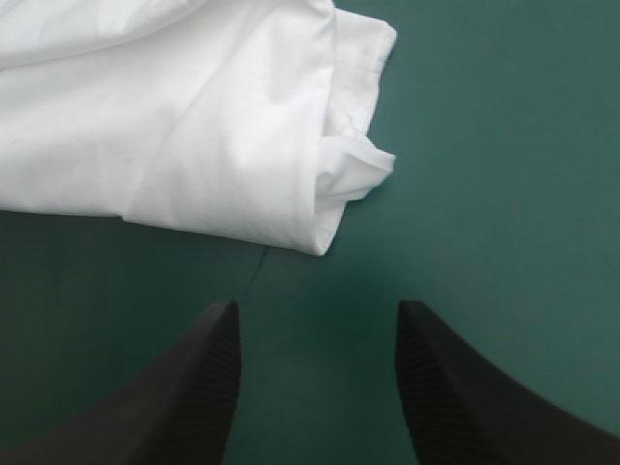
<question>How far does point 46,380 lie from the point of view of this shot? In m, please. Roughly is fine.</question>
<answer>0.25</answer>
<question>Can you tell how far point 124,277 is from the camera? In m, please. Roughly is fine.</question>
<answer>0.25</answer>
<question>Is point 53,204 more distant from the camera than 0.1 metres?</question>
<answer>Yes.</answer>
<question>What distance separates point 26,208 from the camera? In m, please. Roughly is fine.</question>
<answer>0.25</answer>
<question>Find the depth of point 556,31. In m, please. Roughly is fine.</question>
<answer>0.25</answer>
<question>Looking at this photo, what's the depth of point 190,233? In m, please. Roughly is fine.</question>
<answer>0.25</answer>
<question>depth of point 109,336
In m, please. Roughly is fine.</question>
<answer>0.25</answer>
